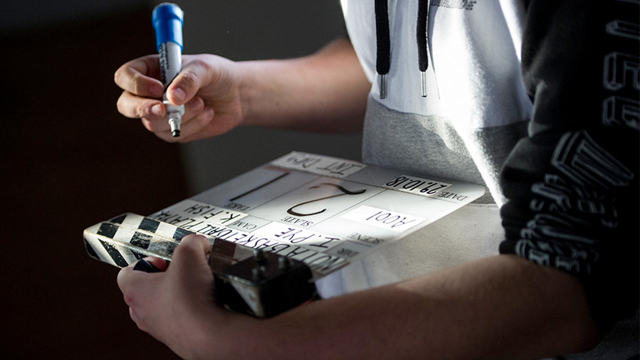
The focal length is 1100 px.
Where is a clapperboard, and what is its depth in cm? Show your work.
Pixel: (285, 225)
Endpoints: (90, 254), (484, 190)
Size in pixels = √((484 - 90)² + (254 - 190)²) = 399 px
Real size ≈ 41.1 cm
Depth = focal length × real size / size in pixels = 1100 × 41.1 / 399 = 113.3 cm
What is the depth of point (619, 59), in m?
0.908
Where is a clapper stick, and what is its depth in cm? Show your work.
Pixel: (225, 261)
Endpoints: (87, 228), (313, 295)
Size in pixels = √((313 - 87)² + (295 - 228)²) = 236 px
Real size ≈ 21.1 cm
Depth = focal length × real size / size in pixels = 1100 × 21.1 / 236 = 98.3 cm
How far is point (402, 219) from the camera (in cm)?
110.1
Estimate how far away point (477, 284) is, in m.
0.947
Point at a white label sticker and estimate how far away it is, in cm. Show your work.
Pixel: (319, 164)
Endpoints: (272, 161), (365, 166)
Size in pixels = √((365 - 272)² + (166 - 161)²) = 93 px
Real size ≈ 11.0 cm
Depth = focal length × real size / size in pixels = 1100 × 11.0 / 93 = 130.1 cm
